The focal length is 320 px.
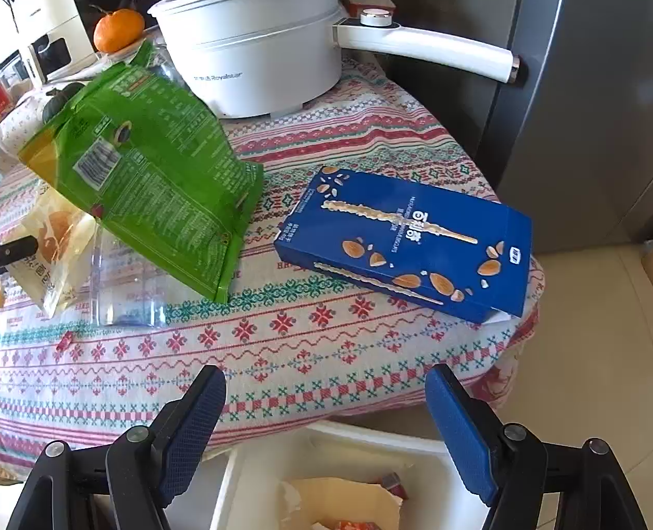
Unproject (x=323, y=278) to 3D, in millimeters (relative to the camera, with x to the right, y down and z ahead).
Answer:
(-2, 10, 234)

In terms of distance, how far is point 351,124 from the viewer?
33.5 cm

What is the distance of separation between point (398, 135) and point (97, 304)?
0.347 meters

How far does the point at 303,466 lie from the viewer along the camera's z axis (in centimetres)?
37.8

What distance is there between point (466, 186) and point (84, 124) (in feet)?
1.019

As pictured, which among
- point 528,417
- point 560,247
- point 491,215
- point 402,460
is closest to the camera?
point 491,215

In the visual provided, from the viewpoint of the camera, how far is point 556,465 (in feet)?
0.180

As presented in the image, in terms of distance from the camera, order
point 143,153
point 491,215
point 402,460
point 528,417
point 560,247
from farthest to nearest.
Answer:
point 560,247 → point 528,417 → point 402,460 → point 491,215 → point 143,153

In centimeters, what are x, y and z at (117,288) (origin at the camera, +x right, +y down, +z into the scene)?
(-19.2, 1.8, 24.7)

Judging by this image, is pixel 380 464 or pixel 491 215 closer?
pixel 491 215

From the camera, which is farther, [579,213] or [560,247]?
[560,247]

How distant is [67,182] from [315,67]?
0.948 ft

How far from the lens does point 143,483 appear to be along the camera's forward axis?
5.0 cm

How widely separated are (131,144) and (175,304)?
0.129m

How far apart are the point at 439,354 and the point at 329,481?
0.282 metres

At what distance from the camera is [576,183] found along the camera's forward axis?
368mm

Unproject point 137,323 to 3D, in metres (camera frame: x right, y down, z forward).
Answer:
(-0.156, 0.046, 0.227)

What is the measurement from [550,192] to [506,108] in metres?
0.159

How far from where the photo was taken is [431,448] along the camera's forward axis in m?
0.208

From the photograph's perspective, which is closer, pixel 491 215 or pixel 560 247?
pixel 491 215

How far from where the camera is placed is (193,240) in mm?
216

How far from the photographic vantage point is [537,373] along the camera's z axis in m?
0.458

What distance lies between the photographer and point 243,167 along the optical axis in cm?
25.0
